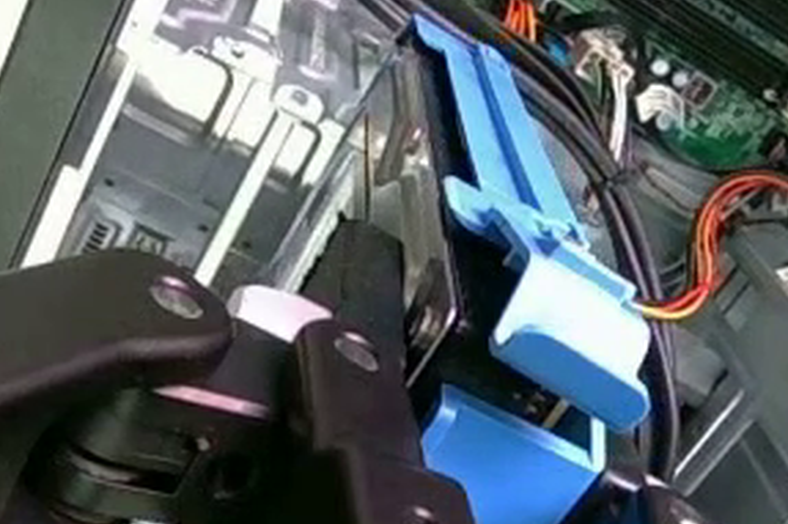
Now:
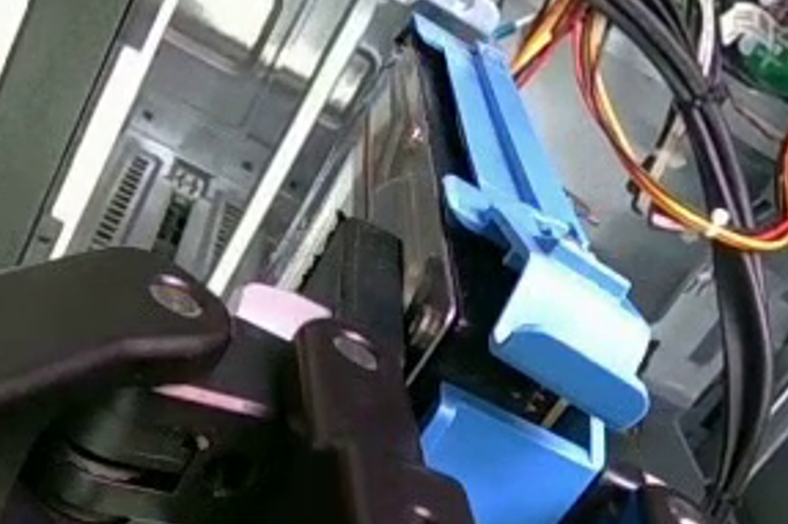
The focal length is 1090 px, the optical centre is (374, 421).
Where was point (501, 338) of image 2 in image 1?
moved
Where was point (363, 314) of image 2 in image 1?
on the gripper
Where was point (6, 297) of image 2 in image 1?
on the gripper
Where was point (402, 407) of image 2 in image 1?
on the gripper
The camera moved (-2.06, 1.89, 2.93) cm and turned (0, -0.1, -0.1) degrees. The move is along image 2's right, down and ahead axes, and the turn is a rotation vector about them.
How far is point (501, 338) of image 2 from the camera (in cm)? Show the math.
Match in image 1: it moved, so can't triangulate
Estimated depth ≈ 13.4 cm
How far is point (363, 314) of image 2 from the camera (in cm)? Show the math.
Match in image 1: it moves with the camera, so can't triangulate
Estimated depth ≈ 13.6 cm
